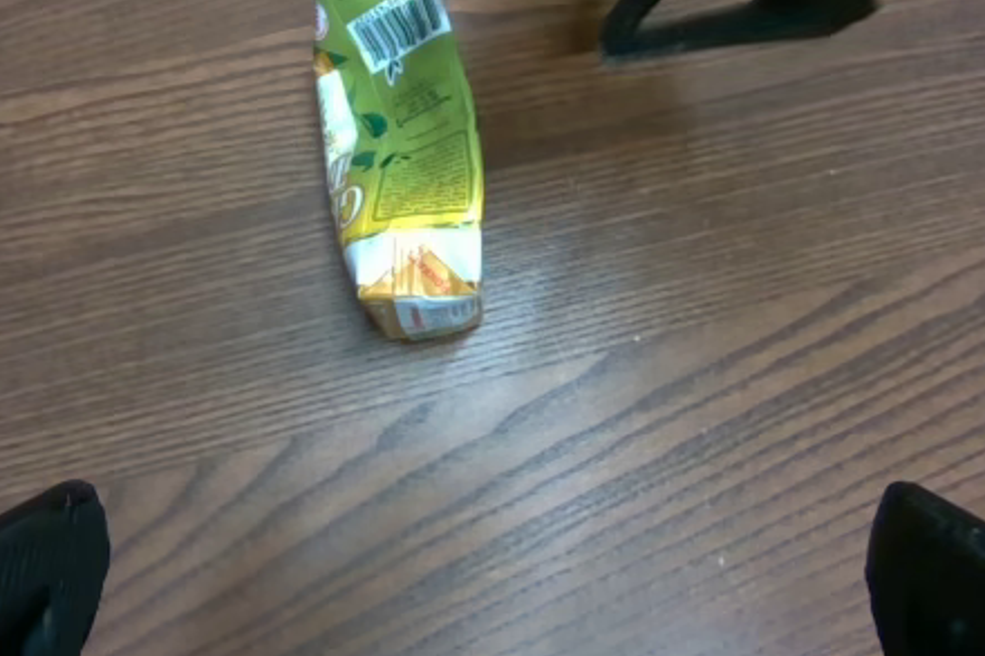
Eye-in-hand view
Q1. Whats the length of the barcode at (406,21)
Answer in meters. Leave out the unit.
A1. 0.031

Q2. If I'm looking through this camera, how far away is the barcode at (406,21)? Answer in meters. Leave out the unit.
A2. 0.239

